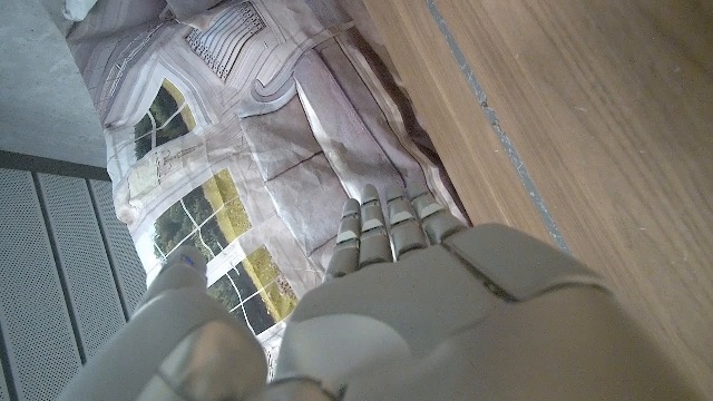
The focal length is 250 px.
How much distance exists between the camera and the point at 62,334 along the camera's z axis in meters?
1.015

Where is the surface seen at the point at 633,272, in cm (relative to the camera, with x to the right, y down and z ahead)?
(20.6, 4.4, 18.2)

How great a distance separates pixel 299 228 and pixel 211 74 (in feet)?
1.475

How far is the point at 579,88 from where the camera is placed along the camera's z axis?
161 millimetres

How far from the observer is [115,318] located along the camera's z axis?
1.192 meters

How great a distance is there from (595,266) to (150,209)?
77.3 cm

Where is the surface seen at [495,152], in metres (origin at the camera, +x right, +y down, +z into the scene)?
(0.173, -0.060, 0.300)

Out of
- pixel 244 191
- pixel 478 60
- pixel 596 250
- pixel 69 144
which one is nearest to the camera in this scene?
pixel 596 250

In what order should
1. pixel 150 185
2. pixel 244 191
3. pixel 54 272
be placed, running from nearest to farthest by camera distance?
1. pixel 244 191
2. pixel 150 185
3. pixel 54 272

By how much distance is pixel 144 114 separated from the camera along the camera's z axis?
2.389 feet

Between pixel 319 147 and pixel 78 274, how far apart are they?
4.448 feet

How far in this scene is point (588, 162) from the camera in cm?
17.9

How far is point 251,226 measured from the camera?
0.530 metres

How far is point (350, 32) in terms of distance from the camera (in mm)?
572

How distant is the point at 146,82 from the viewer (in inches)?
26.81

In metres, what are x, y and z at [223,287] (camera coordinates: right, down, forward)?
(-0.293, 0.172, 0.572)

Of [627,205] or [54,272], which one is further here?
[54,272]

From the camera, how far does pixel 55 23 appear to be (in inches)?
30.81

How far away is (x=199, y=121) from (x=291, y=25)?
1.081ft

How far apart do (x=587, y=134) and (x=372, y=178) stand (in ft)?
1.267

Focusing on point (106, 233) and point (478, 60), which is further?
point (106, 233)

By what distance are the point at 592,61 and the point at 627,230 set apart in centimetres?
10.8

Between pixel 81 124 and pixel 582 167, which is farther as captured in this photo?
pixel 81 124
